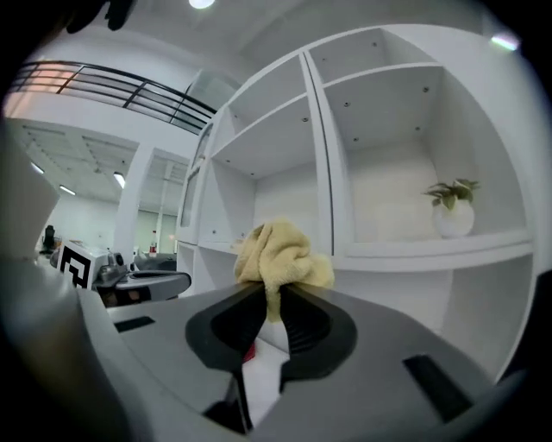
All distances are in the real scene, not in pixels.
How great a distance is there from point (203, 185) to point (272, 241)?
0.403 m

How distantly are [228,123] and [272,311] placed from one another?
0.665 m

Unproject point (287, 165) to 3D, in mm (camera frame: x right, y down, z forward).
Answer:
(45, -202, 474)

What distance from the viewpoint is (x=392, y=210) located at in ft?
0.904

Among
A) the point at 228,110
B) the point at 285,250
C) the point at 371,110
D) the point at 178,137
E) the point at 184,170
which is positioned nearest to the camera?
the point at 285,250

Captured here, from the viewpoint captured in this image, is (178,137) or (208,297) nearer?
(208,297)

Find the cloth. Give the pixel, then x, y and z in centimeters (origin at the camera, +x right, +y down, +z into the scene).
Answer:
(280, 255), at (0.4, 3.1, 10.7)

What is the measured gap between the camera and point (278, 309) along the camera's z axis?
102 mm

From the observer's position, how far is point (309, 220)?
42.8cm

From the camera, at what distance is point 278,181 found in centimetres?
53.3

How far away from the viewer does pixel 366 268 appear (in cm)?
12.0

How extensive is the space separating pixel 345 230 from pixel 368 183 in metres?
0.278

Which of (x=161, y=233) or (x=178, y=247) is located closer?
(x=178, y=247)

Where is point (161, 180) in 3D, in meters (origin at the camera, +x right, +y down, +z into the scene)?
(-2.592, -0.853, 2.347)

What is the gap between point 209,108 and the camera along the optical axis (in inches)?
77.44

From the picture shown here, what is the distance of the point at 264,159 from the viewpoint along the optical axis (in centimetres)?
43.7

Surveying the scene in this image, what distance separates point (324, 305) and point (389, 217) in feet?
1.144

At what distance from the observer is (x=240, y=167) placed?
492mm
